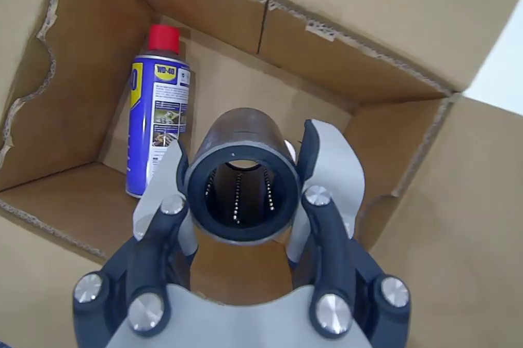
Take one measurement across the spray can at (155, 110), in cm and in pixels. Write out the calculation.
Actual span ≈ 6.1 cm
Edges: (130, 109), (186, 113)
Span in pixels = √((186 − 130)² + (113 − 109)²) = 56 px
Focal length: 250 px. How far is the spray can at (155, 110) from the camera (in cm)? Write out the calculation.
Depth = focal length × actual span ÷ span in pixels = 250 × 6.1 ÷ 56 = 27.2 cm
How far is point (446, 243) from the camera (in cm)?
16.6
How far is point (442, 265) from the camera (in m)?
0.17
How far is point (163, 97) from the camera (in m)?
0.26
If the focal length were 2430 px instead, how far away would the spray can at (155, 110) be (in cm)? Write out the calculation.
Depth = focal length × actual span ÷ span in pixels = 2430 × 6.1 ÷ 56 = 264.7 cm
